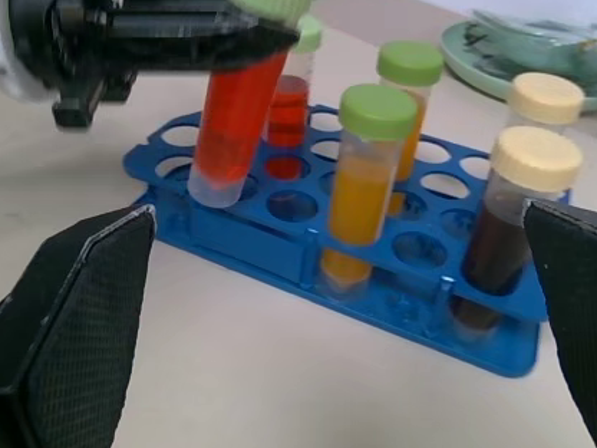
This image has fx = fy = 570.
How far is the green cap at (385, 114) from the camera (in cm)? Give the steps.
Physical span ≈ 3.2 cm
Endpoints: (340, 103), (414, 122)
Span in the image = sqrt((414 - 340)^2 + (122 - 103)^2) = 76 px
Depth = focal length * physical span / span in the image = 570 * 3.2 / 76 = 24.0 cm
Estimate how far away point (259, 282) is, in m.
0.312
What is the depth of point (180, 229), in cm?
32.6
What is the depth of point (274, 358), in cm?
27.3
